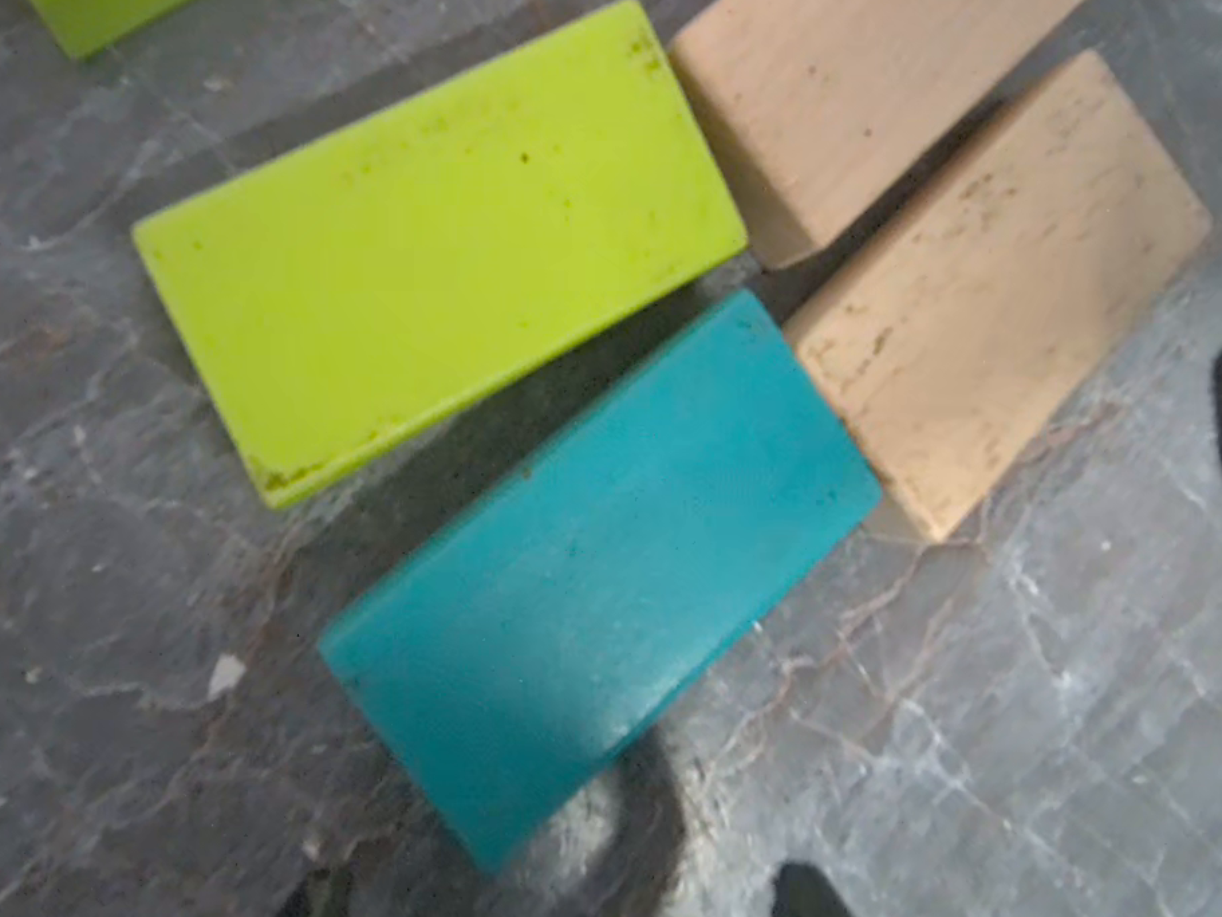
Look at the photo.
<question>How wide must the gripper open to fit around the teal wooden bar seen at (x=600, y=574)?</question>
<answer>approximately 3.0 cm</answer>
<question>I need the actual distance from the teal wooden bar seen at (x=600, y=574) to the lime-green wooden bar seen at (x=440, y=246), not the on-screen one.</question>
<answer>approximately 3.7 cm</answer>
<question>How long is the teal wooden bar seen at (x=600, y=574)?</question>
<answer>approximately 6.0 cm</answer>
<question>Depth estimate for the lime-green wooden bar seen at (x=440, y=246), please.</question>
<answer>approximately 9.5 cm</answer>
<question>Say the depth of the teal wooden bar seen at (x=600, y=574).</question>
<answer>approximately 9.7 cm</answer>
